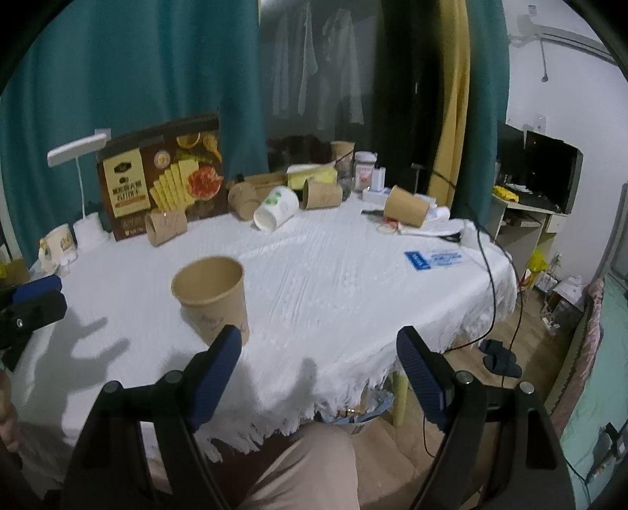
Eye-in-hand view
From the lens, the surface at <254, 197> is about 51.6 centimeters away.
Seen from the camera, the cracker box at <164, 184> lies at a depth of 46.4 centimeters.
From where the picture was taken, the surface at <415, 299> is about 30.1 centimeters away.
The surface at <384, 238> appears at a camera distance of 44.1 centimeters.
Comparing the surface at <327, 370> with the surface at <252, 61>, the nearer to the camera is the surface at <327, 370>.
